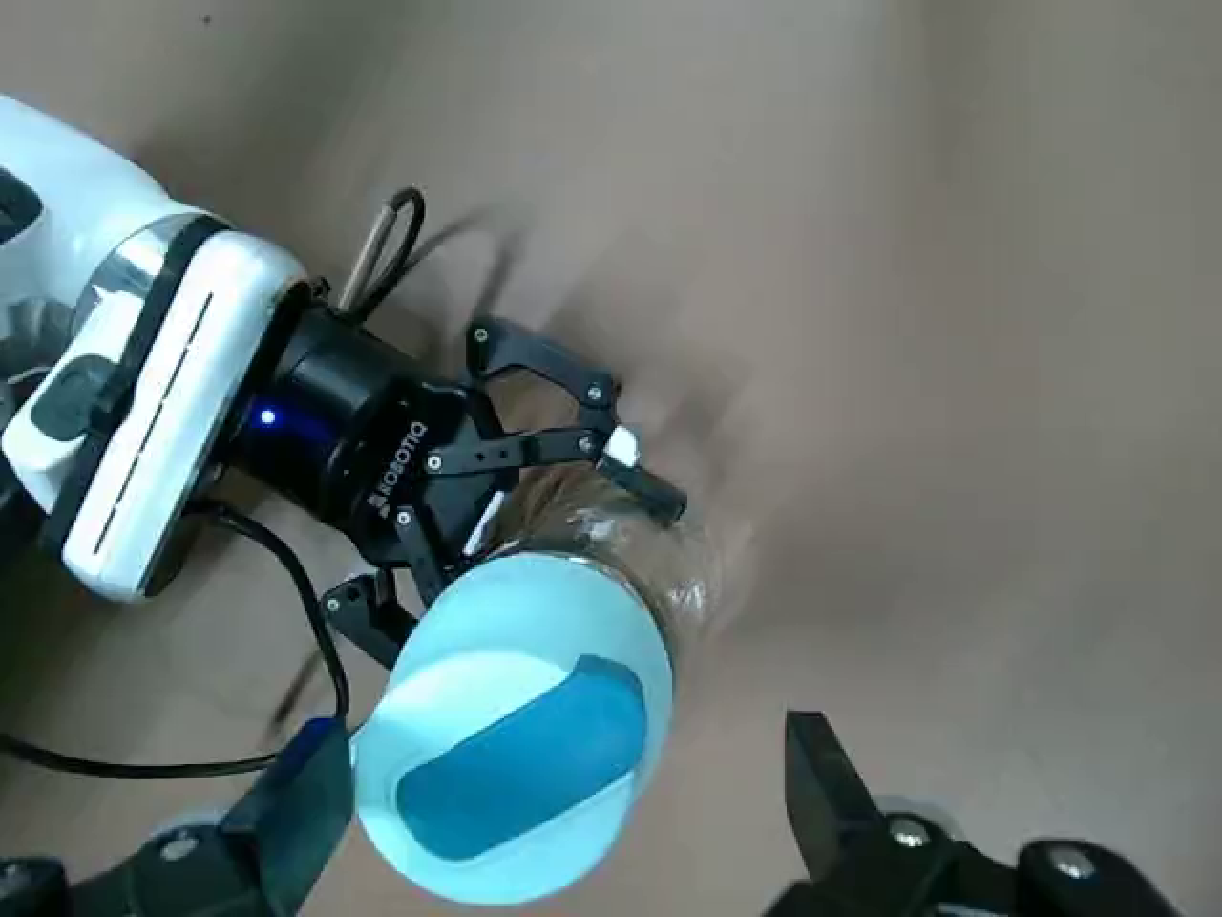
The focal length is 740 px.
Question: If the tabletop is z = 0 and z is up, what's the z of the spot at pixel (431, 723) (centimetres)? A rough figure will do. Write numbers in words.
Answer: twenty-one centimetres

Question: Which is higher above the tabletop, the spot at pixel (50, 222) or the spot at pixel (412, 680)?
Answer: the spot at pixel (412, 680)

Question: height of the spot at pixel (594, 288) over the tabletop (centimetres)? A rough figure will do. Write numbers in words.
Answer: zero centimetres

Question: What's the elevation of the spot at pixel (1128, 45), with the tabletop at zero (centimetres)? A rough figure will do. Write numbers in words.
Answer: zero centimetres

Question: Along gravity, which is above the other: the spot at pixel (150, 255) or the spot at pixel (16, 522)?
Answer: the spot at pixel (150, 255)

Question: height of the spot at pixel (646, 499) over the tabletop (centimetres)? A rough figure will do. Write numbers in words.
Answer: six centimetres

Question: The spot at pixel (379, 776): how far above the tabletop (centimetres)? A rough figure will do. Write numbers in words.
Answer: twenty-one centimetres

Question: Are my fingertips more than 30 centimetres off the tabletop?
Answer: no

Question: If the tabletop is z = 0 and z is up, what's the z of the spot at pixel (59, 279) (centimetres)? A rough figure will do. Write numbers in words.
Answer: ten centimetres

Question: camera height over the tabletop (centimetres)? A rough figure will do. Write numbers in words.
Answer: thirty-four centimetres

